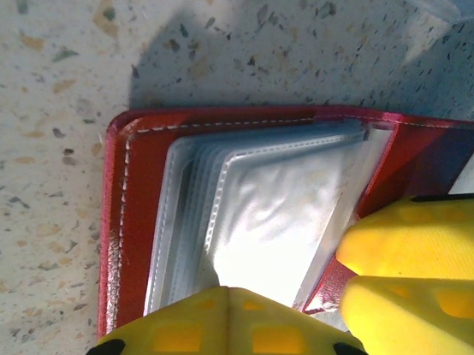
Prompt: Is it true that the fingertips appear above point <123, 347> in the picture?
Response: yes

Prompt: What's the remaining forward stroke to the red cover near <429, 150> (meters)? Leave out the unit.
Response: 0.065

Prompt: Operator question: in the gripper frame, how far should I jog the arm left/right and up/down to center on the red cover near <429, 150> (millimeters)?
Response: right by 85, up by 22

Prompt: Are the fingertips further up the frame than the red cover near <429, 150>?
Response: no

